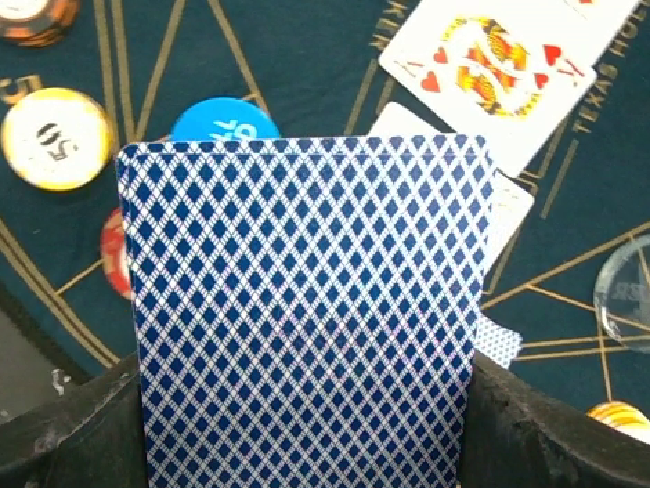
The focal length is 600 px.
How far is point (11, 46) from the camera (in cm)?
24.7
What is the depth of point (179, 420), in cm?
11.0
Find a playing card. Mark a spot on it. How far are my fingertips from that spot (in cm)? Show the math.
Where the fingertips would meet: at (314, 342), depth ~ 14.9 cm
Playing card: at (491, 71), depth ~ 27.4 cm
Ahead = object depth - fingertip depth = 27.4 - 14.9 = 12.5 cm
Right of the fingertips ~ 7.9 cm
Down from the fingertips ~ -11.0 cm
Total distance = sqrt(ahead**2 + right**2 + down**2) = sqrt(12.5**2 + 7.9**2 + (-11.0)**2) = 18.4 cm
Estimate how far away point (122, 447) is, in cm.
10.0
